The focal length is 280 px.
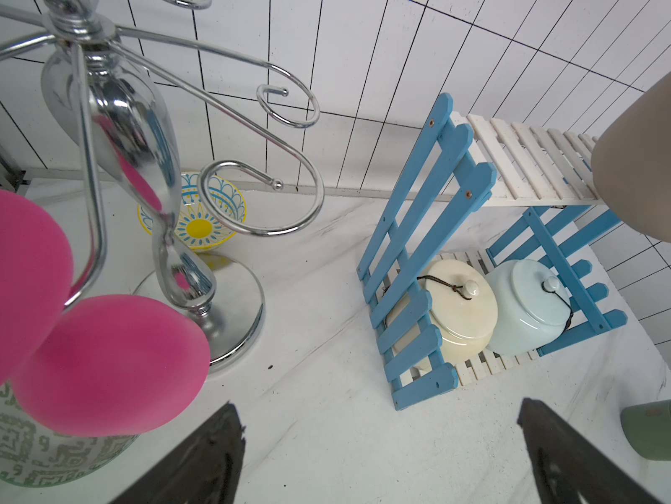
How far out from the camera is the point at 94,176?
5.06 inches

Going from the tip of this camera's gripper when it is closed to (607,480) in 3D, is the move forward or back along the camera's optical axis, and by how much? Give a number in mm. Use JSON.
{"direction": "back", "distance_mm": 43}

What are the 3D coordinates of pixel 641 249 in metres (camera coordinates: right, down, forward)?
(0.758, -0.005, 0.594)

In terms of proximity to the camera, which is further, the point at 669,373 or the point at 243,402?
the point at 669,373

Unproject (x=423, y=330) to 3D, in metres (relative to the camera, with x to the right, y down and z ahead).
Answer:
(0.095, 0.078, 0.290)

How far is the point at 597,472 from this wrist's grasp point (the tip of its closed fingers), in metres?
0.059

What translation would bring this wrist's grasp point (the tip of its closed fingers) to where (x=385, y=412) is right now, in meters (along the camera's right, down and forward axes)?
(0.054, 0.147, 0.271)

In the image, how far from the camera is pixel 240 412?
1.107ft

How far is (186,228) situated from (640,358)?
893mm

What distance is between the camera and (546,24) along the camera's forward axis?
366mm

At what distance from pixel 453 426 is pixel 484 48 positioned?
504 mm

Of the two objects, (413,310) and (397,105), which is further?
(397,105)

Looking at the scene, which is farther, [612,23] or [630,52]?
[630,52]

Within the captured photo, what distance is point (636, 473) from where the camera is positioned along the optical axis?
1.275 ft

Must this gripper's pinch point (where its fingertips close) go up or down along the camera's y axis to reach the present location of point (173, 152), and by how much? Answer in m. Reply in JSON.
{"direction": "up", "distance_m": 0.107}

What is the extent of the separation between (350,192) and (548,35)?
387mm

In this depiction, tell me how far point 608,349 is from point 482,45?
59.8 centimetres

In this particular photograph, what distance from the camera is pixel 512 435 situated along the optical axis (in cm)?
38.1

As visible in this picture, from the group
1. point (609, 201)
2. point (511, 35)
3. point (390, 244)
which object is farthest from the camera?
point (511, 35)

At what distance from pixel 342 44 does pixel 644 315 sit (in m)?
0.887

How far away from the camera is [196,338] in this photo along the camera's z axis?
0.230 m

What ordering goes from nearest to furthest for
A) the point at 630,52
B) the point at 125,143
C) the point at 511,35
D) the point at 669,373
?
the point at 125,143 < the point at 511,35 < the point at 630,52 < the point at 669,373

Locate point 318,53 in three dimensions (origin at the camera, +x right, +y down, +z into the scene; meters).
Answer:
(-0.018, -0.228, 0.355)

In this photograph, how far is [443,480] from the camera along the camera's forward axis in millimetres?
337

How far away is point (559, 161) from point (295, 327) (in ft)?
1.189

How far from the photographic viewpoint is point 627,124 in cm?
19.4

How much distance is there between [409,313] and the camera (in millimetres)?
307
